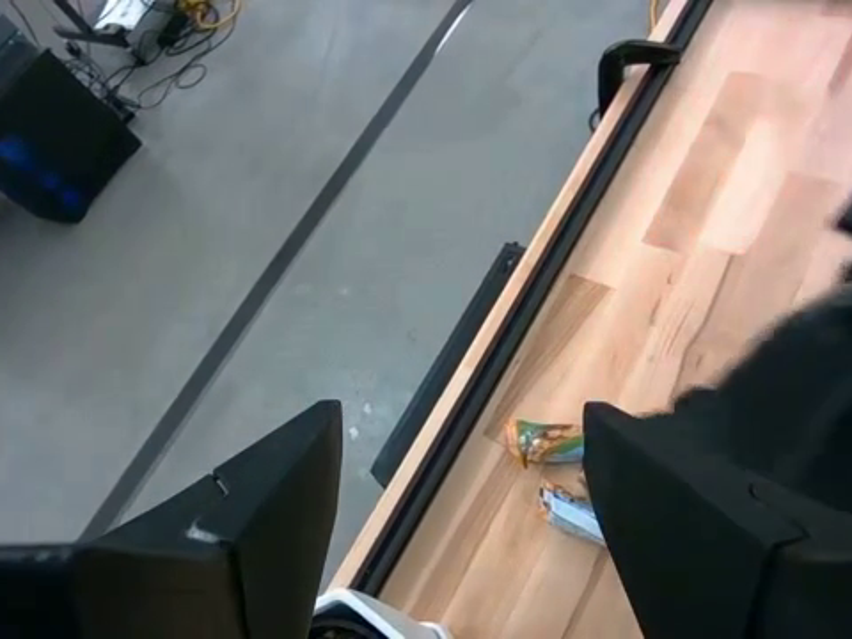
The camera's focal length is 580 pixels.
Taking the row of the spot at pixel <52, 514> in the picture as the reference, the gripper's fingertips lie above it.
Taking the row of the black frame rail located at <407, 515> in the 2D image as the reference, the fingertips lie above it.
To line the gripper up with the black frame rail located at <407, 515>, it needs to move 1.3 centimeters left.
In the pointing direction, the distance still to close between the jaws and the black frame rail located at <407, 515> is 29.4 centimeters.
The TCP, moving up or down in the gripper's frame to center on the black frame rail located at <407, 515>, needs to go 25.3 centimeters down.
